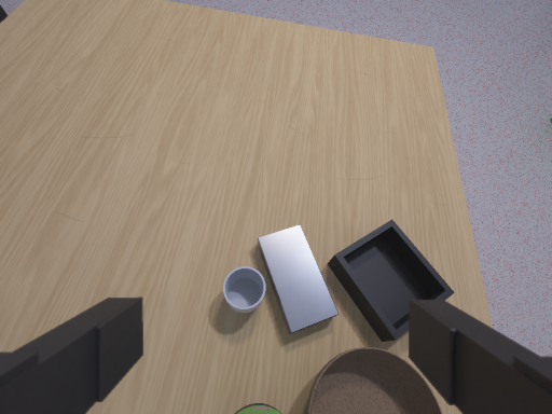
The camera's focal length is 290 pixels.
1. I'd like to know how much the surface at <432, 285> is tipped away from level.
89°
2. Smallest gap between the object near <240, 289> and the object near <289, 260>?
1.1 cm
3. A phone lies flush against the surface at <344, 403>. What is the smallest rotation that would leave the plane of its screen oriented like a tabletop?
0°
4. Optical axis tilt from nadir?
28°
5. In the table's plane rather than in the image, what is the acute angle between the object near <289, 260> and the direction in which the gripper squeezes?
69°
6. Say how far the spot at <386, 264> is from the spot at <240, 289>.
17.8 cm
